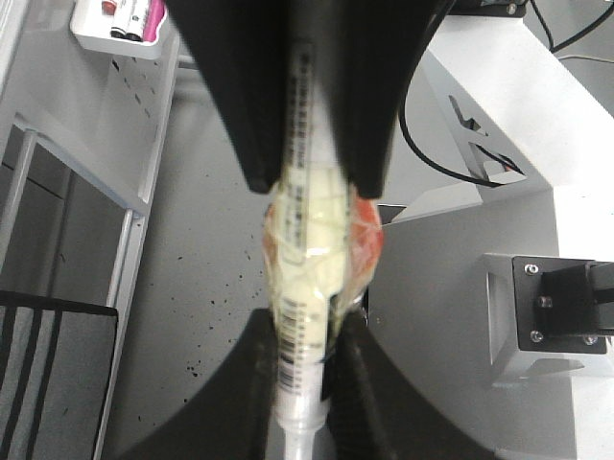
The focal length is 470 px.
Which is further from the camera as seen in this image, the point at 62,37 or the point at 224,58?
the point at 62,37

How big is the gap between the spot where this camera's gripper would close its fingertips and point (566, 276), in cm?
25.4

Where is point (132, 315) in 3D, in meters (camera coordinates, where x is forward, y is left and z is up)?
(1.060, 0.389, -0.234)

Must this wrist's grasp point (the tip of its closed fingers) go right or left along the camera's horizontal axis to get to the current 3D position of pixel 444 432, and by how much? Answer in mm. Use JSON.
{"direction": "right", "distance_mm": 20}

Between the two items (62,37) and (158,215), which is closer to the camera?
(62,37)

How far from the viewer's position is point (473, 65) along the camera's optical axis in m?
0.480

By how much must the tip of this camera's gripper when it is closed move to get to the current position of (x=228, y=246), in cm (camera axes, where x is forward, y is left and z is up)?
(99.2, 18.4, -5.2)

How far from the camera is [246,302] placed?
3.533 ft

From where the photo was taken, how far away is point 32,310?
0.425 meters

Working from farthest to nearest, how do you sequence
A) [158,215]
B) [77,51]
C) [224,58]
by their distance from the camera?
[158,215]
[77,51]
[224,58]

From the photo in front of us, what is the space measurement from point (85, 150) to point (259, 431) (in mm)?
498

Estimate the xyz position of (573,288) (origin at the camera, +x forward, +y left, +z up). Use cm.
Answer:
(30.2, -16.8, -4.9)

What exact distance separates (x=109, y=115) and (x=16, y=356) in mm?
286

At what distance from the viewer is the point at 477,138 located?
20.26 inches

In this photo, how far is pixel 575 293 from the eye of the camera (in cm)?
30.1

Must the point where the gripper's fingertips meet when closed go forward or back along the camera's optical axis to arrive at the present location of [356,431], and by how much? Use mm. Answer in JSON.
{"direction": "back", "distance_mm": 36}

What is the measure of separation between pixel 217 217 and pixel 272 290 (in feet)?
3.440

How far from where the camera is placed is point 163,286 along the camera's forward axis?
108.0 cm

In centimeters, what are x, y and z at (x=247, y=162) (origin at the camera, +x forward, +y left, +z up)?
(9.0, 1.1, 0.9)

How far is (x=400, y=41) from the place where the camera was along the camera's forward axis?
0.067m

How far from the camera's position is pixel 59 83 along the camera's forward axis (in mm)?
446

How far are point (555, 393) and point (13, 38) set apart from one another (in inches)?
20.19

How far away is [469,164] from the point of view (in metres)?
0.558

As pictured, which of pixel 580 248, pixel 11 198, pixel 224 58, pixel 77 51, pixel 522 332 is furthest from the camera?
pixel 77 51

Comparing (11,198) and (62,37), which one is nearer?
(11,198)

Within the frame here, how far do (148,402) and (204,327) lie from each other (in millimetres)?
188

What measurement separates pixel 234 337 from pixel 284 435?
984mm
